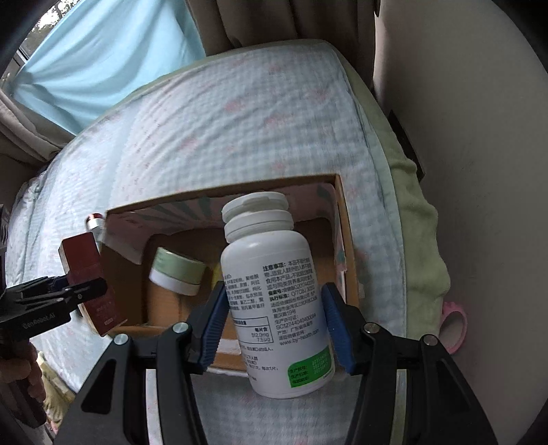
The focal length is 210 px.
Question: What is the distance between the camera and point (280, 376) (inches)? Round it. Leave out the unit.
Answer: 3

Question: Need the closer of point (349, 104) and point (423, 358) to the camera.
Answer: point (423, 358)

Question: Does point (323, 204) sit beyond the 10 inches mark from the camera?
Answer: No.

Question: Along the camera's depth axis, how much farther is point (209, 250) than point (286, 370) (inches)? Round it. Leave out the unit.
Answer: 7

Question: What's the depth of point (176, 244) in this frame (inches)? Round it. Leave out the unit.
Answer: 11

